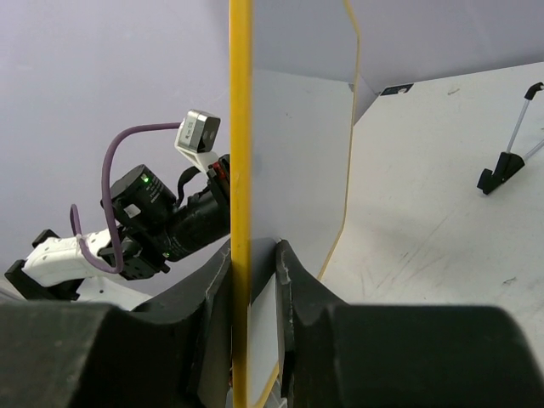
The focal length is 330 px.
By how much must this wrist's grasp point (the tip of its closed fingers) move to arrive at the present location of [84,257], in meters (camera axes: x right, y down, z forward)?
(-0.254, 0.051, 0.309)

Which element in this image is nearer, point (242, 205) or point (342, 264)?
point (242, 205)

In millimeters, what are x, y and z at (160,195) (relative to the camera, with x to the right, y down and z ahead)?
(-124, -15, 369)

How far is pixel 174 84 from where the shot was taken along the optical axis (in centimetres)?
81.3

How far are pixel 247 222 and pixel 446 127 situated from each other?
0.70 meters

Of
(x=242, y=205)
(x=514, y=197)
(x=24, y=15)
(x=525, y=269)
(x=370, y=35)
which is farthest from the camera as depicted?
(x=370, y=35)

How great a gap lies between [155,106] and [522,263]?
78.3 centimetres

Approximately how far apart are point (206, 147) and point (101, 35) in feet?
1.85

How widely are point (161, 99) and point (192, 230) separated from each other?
548mm

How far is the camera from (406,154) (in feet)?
2.36

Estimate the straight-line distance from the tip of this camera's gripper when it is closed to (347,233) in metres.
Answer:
0.57

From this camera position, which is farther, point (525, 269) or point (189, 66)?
point (189, 66)

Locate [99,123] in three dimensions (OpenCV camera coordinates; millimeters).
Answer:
(-399, -198, 765)

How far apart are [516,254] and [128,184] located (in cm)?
48.3

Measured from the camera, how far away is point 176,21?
78.3 cm

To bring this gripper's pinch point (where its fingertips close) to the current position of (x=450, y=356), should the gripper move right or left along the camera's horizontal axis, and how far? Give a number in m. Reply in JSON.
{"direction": "right", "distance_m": 0.023}

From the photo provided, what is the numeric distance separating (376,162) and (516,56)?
0.33 m

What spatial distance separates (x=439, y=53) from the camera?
764 mm

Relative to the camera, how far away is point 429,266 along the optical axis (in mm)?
506

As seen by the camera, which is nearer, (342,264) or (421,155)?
(342,264)

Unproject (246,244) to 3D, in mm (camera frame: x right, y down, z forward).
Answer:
(-9, 12, 117)

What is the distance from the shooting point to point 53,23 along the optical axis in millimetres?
687

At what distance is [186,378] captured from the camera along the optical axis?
6.1 centimetres

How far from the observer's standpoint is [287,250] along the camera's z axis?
0.13 m

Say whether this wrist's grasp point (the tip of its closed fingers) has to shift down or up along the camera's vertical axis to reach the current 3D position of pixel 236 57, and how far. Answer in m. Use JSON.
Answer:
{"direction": "up", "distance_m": 0.062}

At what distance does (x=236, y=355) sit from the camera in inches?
4.57

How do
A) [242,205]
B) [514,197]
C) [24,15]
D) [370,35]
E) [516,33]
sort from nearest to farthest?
[242,205] → [514,197] → [516,33] → [24,15] → [370,35]
